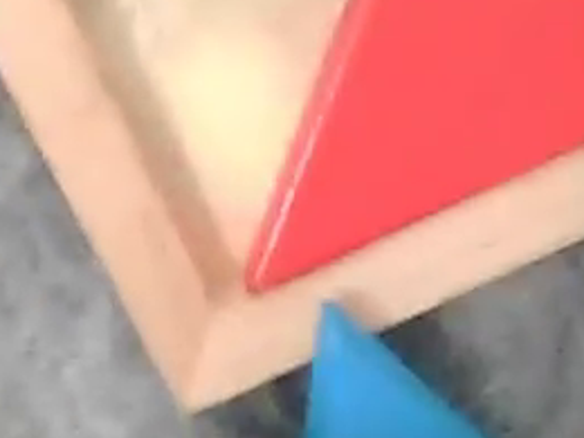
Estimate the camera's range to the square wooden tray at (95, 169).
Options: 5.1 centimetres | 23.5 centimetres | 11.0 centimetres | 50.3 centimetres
11.0 centimetres
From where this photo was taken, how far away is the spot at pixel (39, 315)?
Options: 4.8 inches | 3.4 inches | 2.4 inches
4.8 inches
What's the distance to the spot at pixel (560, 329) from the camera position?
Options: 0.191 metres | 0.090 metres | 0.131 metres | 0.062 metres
0.131 metres
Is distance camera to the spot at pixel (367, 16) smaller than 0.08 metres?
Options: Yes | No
No
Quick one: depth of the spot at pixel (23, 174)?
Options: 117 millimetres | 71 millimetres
117 millimetres
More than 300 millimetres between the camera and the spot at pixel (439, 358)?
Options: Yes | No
No
